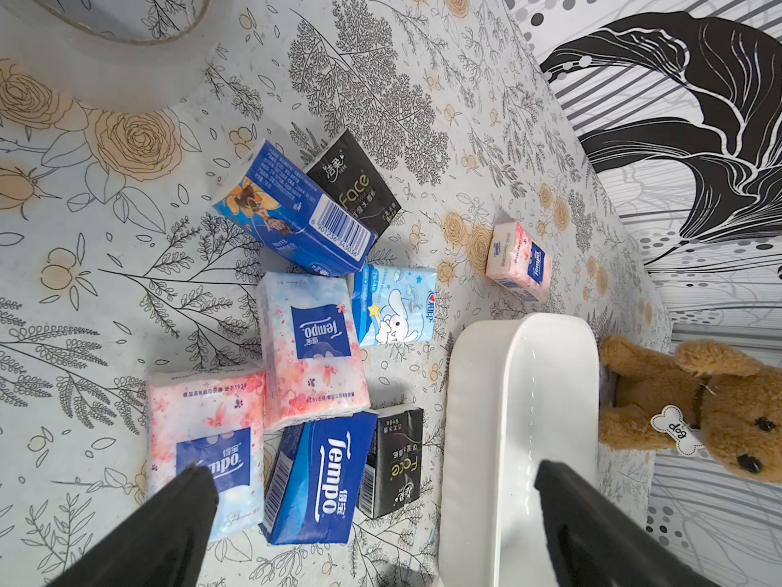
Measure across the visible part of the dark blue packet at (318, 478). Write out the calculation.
Real size: about 5.3 cm
Edges: (274, 467), (360, 489)
Size in the image = sqrt((360 - 274)^2 + (489 - 467)^2) = 89 px
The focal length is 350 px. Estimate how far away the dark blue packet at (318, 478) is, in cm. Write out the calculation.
Depth = focal length * real size / size in the image = 350 * 5.3 / 89 = 20.8 cm
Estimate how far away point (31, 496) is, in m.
0.149
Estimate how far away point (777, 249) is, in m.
0.514
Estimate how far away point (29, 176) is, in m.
0.150
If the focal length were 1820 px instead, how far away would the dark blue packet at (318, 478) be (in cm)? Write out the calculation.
Depth = focal length * real size / size in the image = 1820 * 5.3 / 89 = 108.4 cm
